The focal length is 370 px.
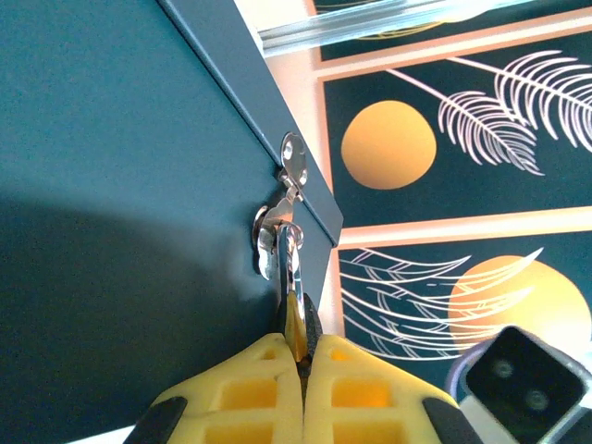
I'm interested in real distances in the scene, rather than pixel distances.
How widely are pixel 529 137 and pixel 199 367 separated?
744 millimetres

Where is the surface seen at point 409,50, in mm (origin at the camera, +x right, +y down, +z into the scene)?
(227, -342, 716)

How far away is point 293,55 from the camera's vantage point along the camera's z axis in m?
0.776

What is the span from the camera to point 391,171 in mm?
715

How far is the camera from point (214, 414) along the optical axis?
6.0 centimetres

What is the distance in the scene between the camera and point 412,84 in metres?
0.712

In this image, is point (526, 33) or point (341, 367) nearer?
point (341, 367)

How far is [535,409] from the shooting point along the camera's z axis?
0.160 m

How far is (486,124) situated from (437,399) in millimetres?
728

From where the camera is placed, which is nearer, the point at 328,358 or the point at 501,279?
the point at 328,358

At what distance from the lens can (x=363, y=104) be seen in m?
0.735

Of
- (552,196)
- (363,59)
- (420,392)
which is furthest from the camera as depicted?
(363,59)

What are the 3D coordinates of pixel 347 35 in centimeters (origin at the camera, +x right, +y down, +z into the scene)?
(10.8, -38.4, 74.1)

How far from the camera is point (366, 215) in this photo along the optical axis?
722mm

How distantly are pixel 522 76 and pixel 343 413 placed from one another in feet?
2.584

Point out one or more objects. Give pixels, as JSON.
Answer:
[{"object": "padlock", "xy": [314, 326]}, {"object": "hasp", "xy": [294, 157]}]

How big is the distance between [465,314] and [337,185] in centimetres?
34.2

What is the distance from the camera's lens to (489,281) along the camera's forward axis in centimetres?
66.0
